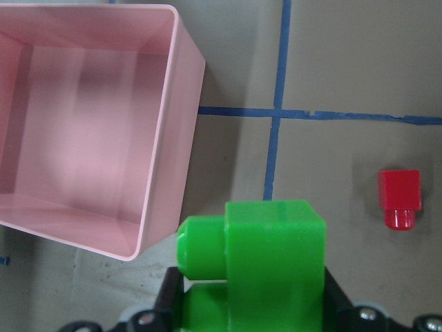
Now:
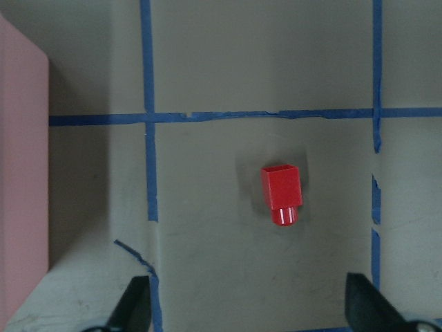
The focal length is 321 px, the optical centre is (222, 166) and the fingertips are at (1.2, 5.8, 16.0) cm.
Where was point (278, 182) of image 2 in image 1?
[396, 183]
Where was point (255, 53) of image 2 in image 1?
[383, 60]
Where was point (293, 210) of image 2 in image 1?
[409, 214]
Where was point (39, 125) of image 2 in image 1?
[192, 112]
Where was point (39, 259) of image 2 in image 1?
[173, 214]
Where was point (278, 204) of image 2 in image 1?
[394, 205]
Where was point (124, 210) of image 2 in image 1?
[244, 191]
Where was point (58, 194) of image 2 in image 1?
[195, 168]
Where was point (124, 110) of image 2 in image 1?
[256, 105]
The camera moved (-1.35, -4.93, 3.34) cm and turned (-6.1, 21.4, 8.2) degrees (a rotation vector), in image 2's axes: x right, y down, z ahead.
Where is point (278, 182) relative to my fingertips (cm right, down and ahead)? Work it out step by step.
In image 1: (396, 183)
Lens distortion: small
With the camera's turn undone = (396, 183) rotated by (6.1, -21.4, -8.2) degrees = (261, 134)
Parallax in y = 134 - 182 = -48 px
Pixels from centre = 134 - 166 = -32 px
Depth = (focal length * move down - pixels from centre * move ahead) / parallax = (321 * (-4.93) - (-32) * 3.34) / (-48) = (-1582.53 - (-106.88)) / (-48) = -1475.65 / (-48) = 30.7 cm
Right of the camera = (x - centre x) * depth / focal length = (278 - 222) * 30.7 / 321 = 5.4 cm
Down from the camera = (y - centre y) * depth / focal length = (182 - 166) * 30.7 / 321 = 1.5 cm
From the fingertips = (right, down, depth) - fingertips = (5.4, 1.5, 30.7) - (1.2, 5.8, 16.0) = (4.2, -4.3, 14.7) cm
Is that point where the fingertips would close? no
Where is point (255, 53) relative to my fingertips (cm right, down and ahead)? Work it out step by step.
In image 1: (383, 60)
Lens distortion: small
With the camera's turn undone = (383, 60) rotated by (6.1, -21.4, -8.2) degrees = (238, 20)
Parallax in y = 20 - 53 = -33 px
Pixels from centre = 20 - 166 = -146 px
Depth = (focal length * move down - pixels from centre * move ahead) / parallax = (321 * (-4.93) - (-146) * 3.34) / (-33) = (-1582.53 - (-487.64)) / (-33) = -1094.89 / (-33) = 33.2 cm
Right of the camera = (x - centre x) * depth / focal length = (255 - 222) * 33.2 / 321 = 3.4 cm
Down from the camera = (y - centre y) * depth / focal length = (53 - 166) * 33.2 / 321 = -11.7 cm
From the fingertips = (right, down, depth) - fingertips = (3.4, -11.7, 33.2) - (1.2, 5.8, 16.0) = (2.2, -17.5, 17.2) cm
Is that point where the fingertips would close? no
